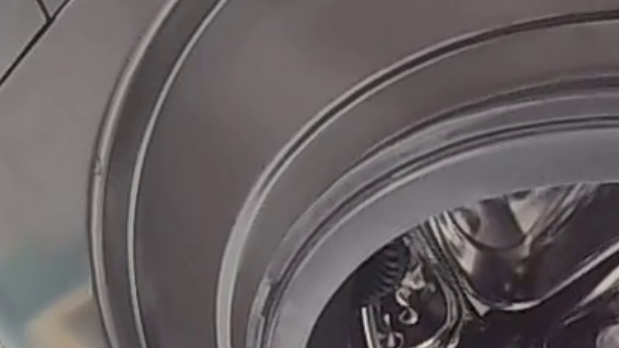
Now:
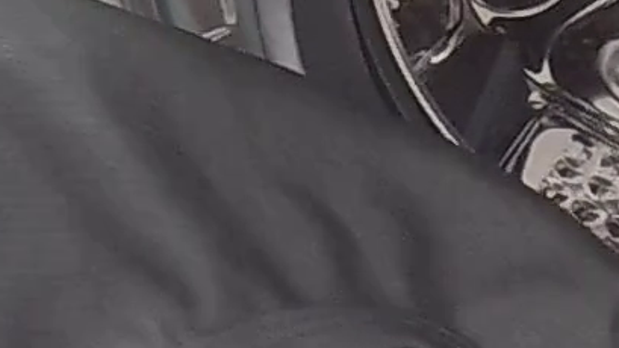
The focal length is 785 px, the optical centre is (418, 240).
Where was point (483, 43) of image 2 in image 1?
[484, 339]
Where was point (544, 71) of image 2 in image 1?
out of view
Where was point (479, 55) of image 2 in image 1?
out of view
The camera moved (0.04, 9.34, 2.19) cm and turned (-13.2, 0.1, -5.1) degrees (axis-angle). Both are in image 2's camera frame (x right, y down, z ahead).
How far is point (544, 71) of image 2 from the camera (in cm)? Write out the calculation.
Same point in image 1: out of view, so can't triangulate
Depth ≈ 62.8 cm
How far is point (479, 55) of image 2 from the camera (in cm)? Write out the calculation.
Same point in image 1: out of view, so can't triangulate
Depth ≈ 60.0 cm
